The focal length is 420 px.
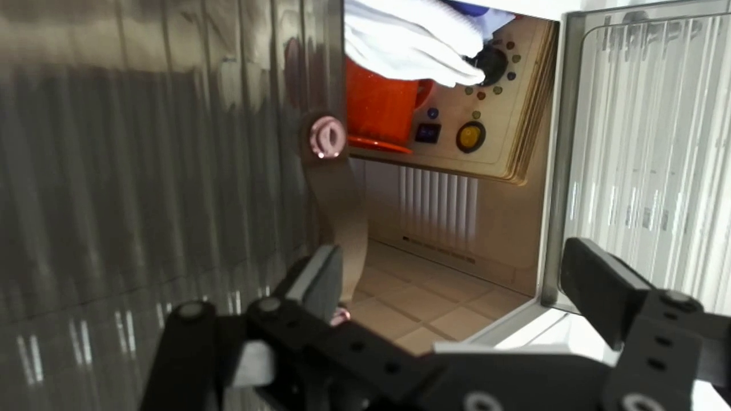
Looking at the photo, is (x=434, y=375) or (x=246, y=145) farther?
(x=246, y=145)

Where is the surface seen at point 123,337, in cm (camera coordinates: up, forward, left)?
(-4.0, 12.9, 7.4)

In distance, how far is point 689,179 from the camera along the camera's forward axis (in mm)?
254

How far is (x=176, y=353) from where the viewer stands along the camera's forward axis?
93mm

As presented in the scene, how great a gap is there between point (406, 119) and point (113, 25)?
210mm

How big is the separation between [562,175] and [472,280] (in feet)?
0.440

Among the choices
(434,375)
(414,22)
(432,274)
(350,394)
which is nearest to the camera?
(434,375)

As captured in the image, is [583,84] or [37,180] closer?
[37,180]

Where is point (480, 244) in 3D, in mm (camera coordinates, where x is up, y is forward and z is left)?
(-36, 392, -107)

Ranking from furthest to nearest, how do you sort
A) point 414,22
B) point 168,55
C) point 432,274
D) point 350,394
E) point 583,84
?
point 432,274, point 583,84, point 414,22, point 168,55, point 350,394

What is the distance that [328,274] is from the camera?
13.0 cm

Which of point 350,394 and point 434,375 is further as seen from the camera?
point 350,394

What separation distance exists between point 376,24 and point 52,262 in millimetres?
172

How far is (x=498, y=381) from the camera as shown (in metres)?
0.086

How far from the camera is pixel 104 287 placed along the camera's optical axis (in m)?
0.123

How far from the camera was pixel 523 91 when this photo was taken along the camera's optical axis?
274mm

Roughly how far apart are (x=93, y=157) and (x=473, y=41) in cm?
20.5

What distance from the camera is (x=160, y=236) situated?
0.429 ft

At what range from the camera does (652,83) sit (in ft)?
0.832

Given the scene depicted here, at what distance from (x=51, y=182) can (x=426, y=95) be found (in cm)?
26.3

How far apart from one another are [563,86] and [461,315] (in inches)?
7.11

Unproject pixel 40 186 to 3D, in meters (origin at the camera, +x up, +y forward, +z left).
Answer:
(0.005, 0.109, 0.084)

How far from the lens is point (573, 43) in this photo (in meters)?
0.270
